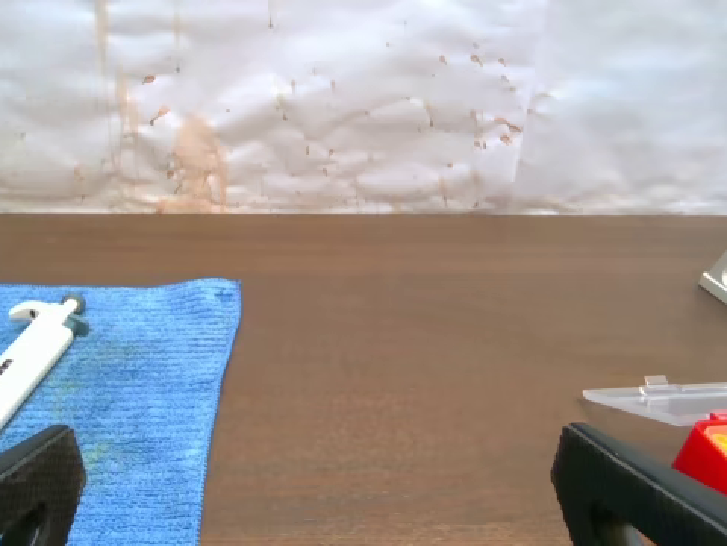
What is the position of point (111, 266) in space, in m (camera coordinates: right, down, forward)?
(-0.259, -0.007, 0.478)

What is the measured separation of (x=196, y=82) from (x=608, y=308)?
0.486 metres

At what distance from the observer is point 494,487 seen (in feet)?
0.973

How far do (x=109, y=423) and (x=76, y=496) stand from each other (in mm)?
242

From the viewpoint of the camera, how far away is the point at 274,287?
46.6 centimetres

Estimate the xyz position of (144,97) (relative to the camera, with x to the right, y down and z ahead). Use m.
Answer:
(-0.252, -0.202, 0.539)

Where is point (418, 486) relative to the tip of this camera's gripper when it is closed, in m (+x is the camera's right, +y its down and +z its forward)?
(0.043, 0.088, 0.196)

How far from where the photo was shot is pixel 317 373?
14.47 inches

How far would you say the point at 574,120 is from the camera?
0.619m

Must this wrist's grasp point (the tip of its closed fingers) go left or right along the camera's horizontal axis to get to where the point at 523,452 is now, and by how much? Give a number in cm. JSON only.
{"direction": "right", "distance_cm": 11.1}

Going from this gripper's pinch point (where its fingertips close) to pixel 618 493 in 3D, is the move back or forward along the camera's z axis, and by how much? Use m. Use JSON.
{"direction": "back", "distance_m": 0.019}

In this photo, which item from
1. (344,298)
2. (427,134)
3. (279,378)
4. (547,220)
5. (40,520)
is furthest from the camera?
(547,220)

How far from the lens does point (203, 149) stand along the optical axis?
0.575 meters

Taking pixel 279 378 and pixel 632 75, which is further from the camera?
pixel 632 75

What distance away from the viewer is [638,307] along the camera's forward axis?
48.3cm

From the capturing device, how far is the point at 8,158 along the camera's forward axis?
1.806ft

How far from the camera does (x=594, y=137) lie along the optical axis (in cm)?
63.1

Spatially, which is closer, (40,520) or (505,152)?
(40,520)

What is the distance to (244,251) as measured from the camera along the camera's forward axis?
527mm

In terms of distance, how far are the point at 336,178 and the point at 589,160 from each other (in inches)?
12.40

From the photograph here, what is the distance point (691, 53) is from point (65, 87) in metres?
0.714

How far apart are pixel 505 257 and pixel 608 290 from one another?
0.102 metres

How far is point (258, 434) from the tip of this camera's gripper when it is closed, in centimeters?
23.5

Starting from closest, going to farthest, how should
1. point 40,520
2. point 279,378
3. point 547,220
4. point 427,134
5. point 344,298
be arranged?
point 40,520
point 279,378
point 344,298
point 427,134
point 547,220

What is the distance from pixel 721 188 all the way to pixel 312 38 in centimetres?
55.6

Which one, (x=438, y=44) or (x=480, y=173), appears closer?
(x=438, y=44)

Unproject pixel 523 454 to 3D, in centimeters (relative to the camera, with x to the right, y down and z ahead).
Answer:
(9.9, 11.4, 32.0)
